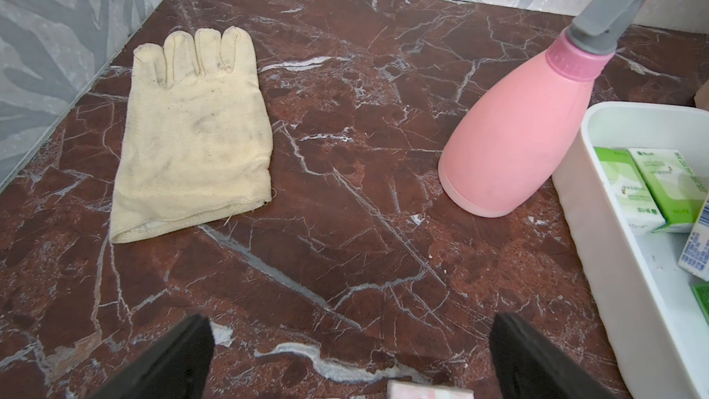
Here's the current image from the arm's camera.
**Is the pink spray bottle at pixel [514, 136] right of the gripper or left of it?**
I'm going with right.

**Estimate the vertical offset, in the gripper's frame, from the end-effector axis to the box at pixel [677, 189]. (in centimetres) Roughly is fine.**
The gripper's vertical error to the box at pixel [677, 189], expressed in its own frame, is 5 cm down.

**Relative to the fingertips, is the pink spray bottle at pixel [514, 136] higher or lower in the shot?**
In the shot, the pink spray bottle at pixel [514, 136] appears higher than the fingertips.

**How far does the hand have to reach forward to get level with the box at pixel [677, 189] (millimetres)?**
Roughly 159 mm.

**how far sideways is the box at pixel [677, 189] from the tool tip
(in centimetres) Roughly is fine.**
Roughly 29 cm to the right for the box at pixel [677, 189].

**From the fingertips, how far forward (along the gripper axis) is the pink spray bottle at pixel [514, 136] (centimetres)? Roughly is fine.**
About 13 cm.

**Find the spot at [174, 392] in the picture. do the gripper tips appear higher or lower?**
The gripper tips are higher in the picture.

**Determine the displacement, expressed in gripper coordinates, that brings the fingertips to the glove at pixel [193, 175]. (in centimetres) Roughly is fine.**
The TCP reaches the glove at pixel [193, 175] after a tool-frame translation of 14 cm to the left, 5 cm down and 17 cm forward.

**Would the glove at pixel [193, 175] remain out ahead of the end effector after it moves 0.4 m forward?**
No

